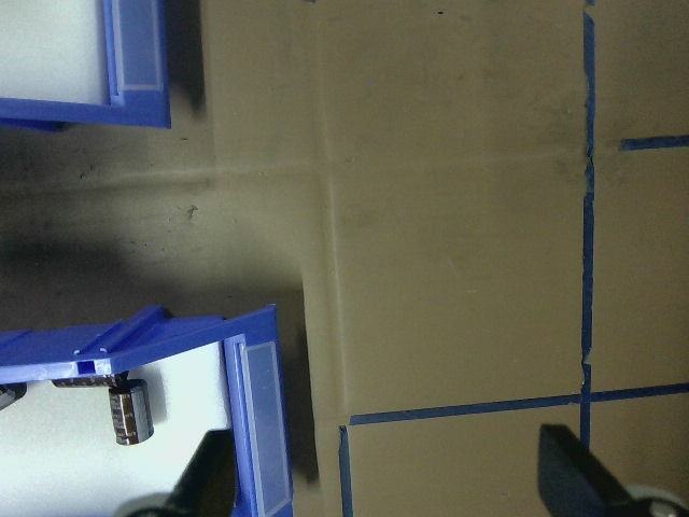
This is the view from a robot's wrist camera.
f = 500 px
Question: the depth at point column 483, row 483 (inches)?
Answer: Depth: 19.5 inches.

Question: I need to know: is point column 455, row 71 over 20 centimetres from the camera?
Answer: yes

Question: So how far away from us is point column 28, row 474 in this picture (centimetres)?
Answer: Maybe 44.6 centimetres.

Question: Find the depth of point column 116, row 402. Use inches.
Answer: Depth: 16.3 inches.

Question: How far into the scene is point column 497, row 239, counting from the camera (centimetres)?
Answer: The depth is 45.1 centimetres.

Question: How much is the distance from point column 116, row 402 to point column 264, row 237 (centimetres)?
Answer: ~18.3 centimetres

